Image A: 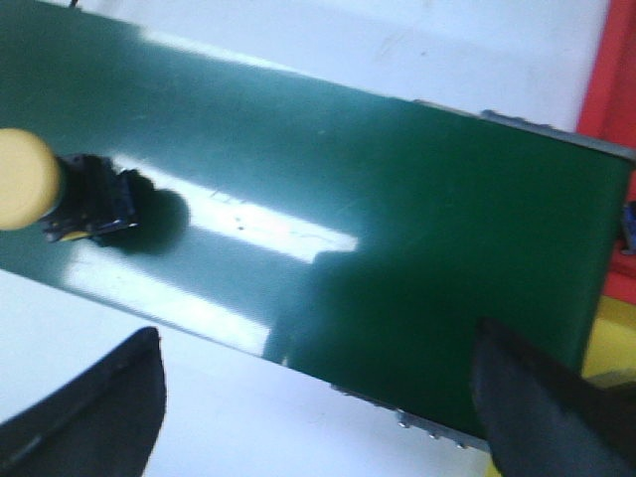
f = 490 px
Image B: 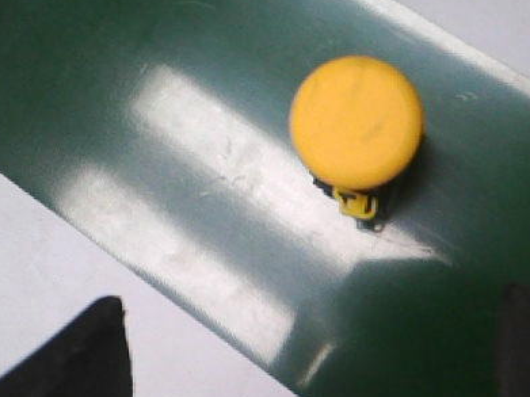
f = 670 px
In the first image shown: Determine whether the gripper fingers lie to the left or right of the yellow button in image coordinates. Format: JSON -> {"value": "right"}
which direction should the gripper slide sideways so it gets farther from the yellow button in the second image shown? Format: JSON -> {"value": "left"}
